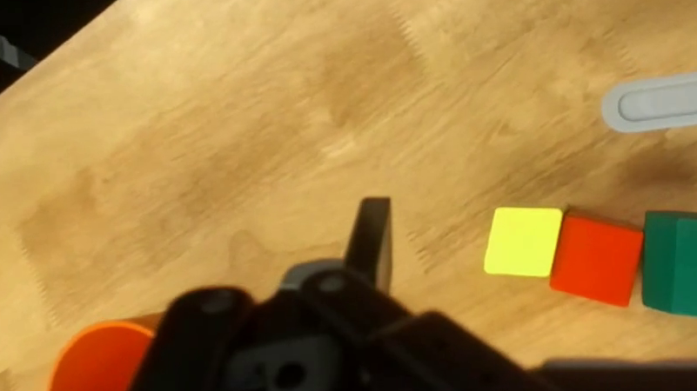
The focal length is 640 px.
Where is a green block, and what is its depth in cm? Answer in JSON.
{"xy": [688, 287], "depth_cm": 24.6}
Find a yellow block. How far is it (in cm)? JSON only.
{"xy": [526, 226], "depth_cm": 26.7}
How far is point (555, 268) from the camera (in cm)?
26.9
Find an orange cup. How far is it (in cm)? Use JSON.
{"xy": [101, 356], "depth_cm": 28.6}
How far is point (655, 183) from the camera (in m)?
0.285
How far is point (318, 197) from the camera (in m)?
0.330
